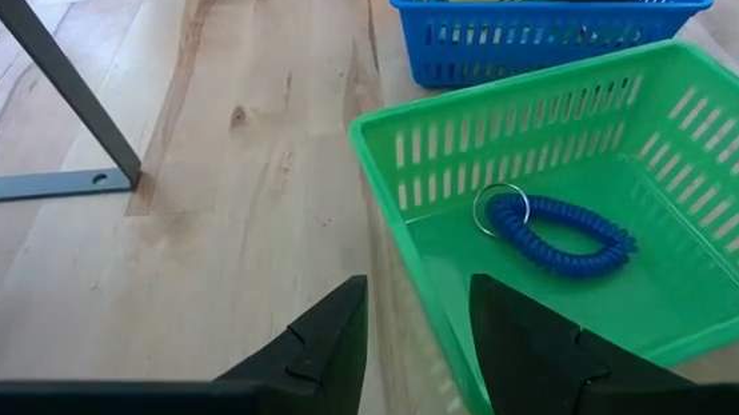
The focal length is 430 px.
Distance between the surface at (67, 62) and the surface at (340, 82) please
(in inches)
5.3in
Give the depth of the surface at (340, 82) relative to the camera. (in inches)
10.2in
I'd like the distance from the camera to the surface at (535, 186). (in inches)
7.7in
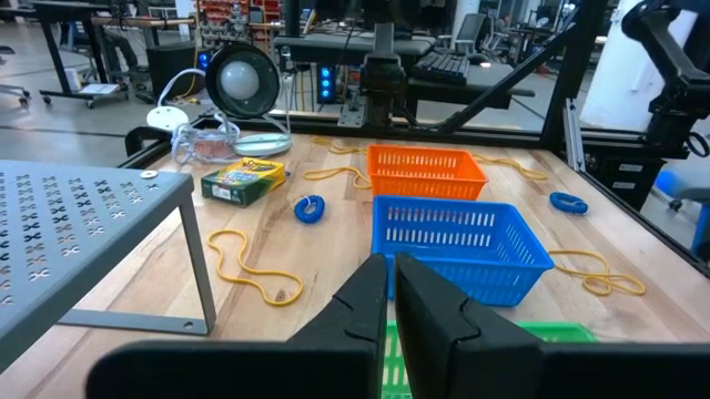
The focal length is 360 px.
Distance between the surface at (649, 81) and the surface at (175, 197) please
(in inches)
181.2in
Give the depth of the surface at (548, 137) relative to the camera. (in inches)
28.8in
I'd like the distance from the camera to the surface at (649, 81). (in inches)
137.9in
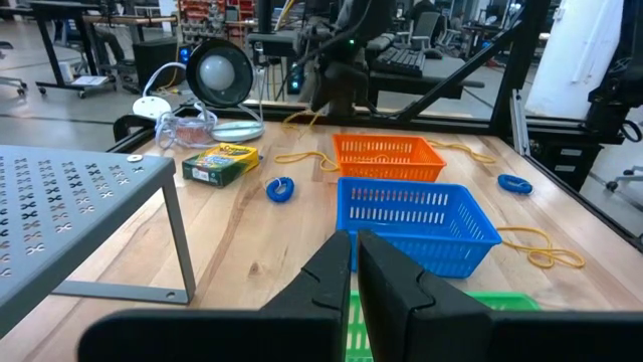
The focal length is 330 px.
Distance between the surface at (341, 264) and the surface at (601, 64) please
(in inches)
187.0in
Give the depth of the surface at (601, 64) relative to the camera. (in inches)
138.0in
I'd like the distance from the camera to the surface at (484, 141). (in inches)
27.9in
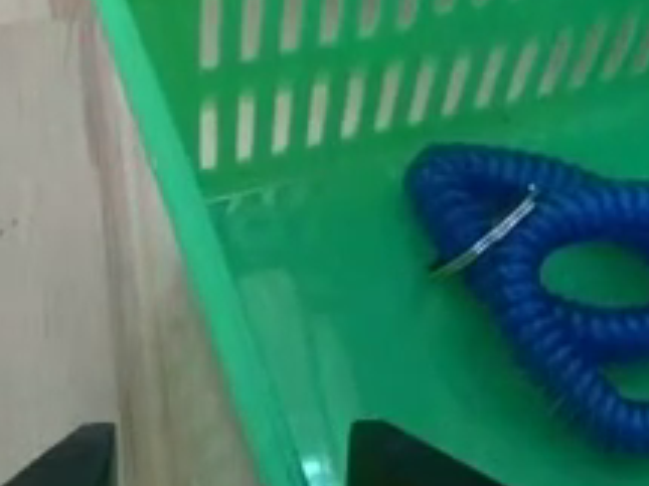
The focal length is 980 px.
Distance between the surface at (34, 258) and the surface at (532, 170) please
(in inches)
3.6in
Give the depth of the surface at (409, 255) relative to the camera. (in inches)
7.5in
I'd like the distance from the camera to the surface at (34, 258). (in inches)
7.1in
